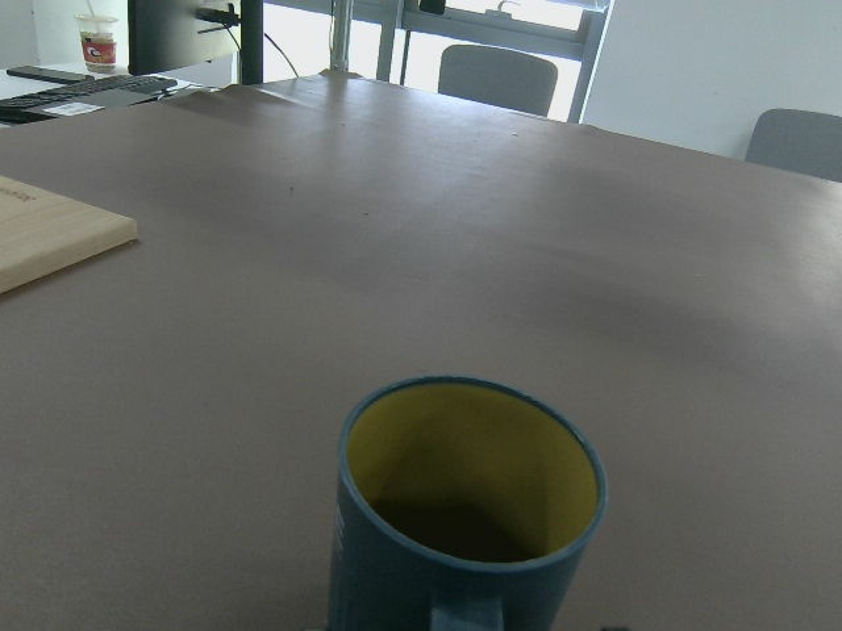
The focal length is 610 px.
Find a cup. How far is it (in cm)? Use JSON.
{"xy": [471, 496], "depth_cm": 23.6}
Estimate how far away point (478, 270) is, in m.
0.547
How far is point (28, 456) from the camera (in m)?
0.284
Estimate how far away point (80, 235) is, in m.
0.452
